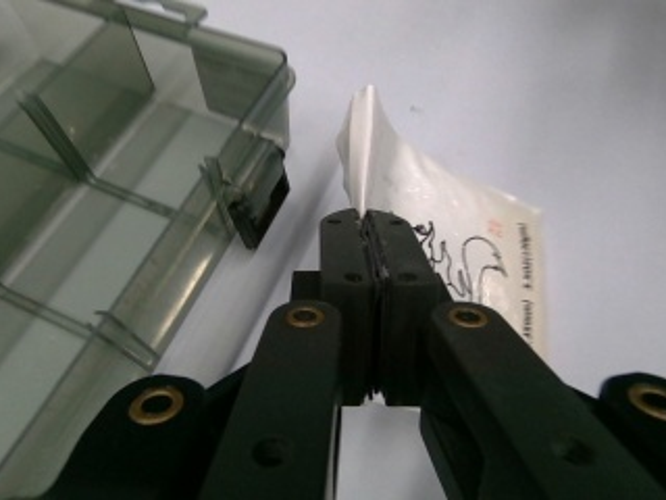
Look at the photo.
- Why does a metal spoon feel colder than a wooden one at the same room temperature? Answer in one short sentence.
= Metal conducts heat away from your hand faster than wood does.
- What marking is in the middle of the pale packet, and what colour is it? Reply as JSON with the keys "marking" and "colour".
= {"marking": "squiggly lines", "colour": "black"}
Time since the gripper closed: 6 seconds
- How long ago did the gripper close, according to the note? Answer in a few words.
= 6 seconds ago
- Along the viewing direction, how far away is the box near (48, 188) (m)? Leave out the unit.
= 0.15
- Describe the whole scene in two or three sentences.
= A black gripper with closed jaws is pinching the edge of a thin, pale packet over a whitish surface. To the left is a clear plastic container split into compartments, with a dark latch on its side.
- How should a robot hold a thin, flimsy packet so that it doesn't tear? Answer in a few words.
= Grip an edge gently and lift slowly.
